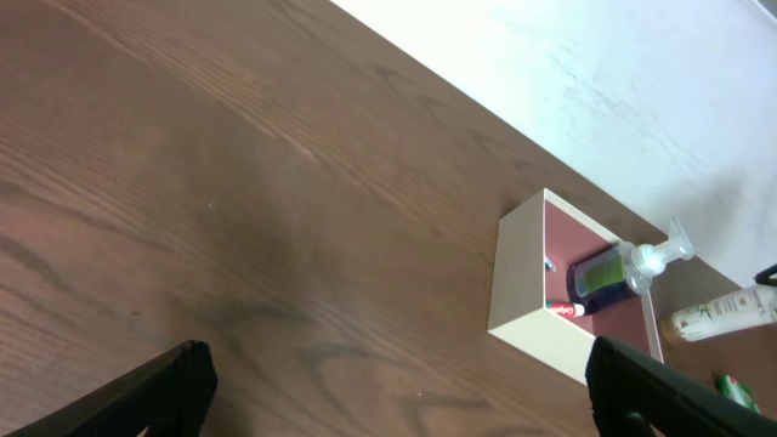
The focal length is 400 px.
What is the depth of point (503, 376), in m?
0.46
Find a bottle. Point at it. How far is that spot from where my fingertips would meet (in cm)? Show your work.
Where the fingertips would meet: at (387, 358), depth ~ 9.5 cm
Bottle: at (611, 277), depth ~ 52.6 cm
Ahead = object depth - fingertip depth = 52.6 - 9.5 = 43.1 cm
Right of the fingertips ~ 29.6 cm
Down from the fingertips ~ 4.4 cm
Distance = sqrt(ahead**2 + right**2 + down**2) = sqrt(43.1**2 + 29.6**2 + 4.4**2) = 52.5 cm
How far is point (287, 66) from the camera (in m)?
0.54
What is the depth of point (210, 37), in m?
0.50
